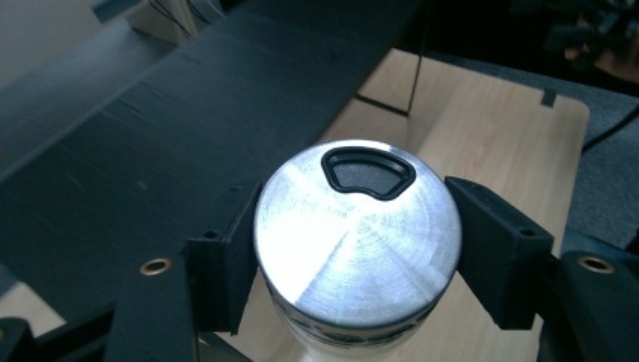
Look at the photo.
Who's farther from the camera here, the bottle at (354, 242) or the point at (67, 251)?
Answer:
The point at (67, 251) is deeper.
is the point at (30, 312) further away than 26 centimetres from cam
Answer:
yes
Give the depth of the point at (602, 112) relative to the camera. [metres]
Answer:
The camera is 1.310 metres from the point at (602, 112).
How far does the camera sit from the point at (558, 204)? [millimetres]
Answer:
Close to 474 millimetres.
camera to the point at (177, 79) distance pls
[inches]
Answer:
Estimated at 13.1 inches.
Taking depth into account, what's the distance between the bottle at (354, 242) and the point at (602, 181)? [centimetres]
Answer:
approx 147.4 centimetres
